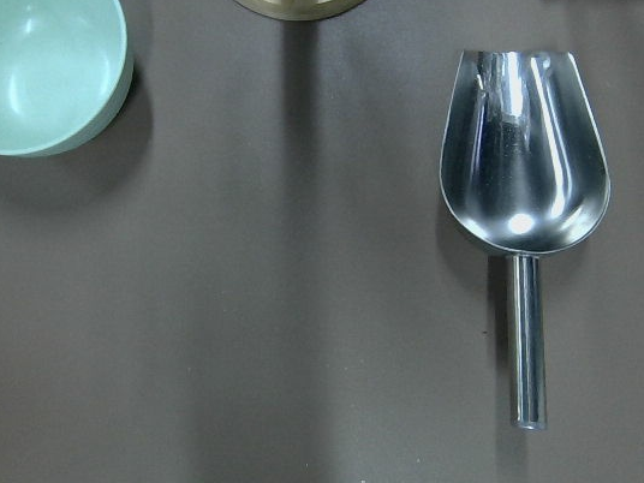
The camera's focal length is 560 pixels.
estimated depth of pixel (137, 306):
370 millimetres
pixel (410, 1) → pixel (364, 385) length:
262 millimetres
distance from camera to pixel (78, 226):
379 millimetres
